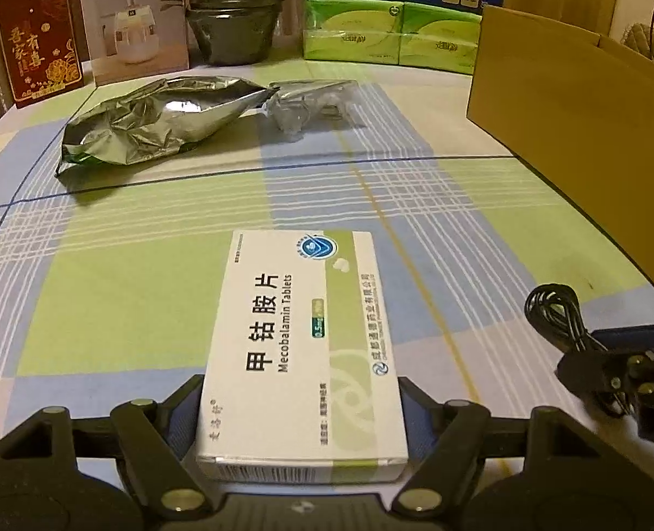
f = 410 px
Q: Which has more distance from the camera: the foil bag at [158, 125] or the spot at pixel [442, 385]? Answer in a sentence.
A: Out of the spot at pixel [442, 385] and the foil bag at [158, 125], the one further from the camera is the foil bag at [158, 125].
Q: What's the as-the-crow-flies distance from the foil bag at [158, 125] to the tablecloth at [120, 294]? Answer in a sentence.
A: The direct distance between the foil bag at [158, 125] and the tablecloth at [120, 294] works out to 15.0 centimeters.
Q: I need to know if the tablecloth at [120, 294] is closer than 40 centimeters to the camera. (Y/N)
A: Y.
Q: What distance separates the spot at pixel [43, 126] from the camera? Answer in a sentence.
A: Along the camera's viewing axis, the spot at pixel [43, 126] is 36.4 centimeters out.
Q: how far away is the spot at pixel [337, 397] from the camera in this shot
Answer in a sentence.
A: From the viewpoint of this photo, the spot at pixel [337, 397] is 13.2 centimeters away.
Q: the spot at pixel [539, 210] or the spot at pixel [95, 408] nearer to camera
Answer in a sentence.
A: Between the spot at pixel [95, 408] and the spot at pixel [539, 210], the nearer to the camera turns out to be the spot at pixel [95, 408].
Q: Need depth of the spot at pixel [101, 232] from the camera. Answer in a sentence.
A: By my estimate, the spot at pixel [101, 232] is 23.6 centimeters from the camera.
